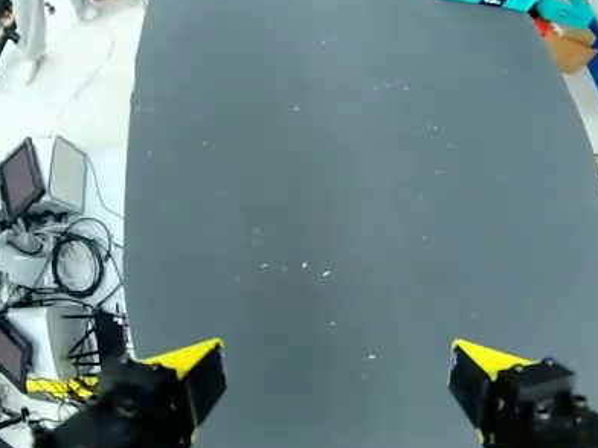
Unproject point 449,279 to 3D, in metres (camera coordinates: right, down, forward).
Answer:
(0.161, 0.061, 0.316)

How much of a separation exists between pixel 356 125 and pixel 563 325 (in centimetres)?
38.5

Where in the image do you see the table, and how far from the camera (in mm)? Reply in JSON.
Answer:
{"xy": [328, 139], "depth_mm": 342}

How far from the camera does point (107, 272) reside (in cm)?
94.2

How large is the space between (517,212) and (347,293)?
0.788 feet

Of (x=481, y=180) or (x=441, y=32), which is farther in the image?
(x=441, y=32)

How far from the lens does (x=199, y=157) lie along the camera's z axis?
13.21 inches

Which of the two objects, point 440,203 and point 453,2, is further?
point 453,2

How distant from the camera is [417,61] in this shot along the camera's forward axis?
368mm

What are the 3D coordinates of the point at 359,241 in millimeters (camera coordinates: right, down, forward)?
(61, 18, 321)

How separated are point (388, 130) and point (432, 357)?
0.850ft

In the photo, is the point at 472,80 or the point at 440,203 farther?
the point at 472,80

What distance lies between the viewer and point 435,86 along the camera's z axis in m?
0.361

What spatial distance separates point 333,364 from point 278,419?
0.275ft

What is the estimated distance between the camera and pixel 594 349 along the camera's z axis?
0.980ft

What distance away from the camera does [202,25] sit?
1.227 ft

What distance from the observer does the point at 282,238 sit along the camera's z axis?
32.0 centimetres

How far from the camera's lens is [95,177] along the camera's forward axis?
39.79 inches
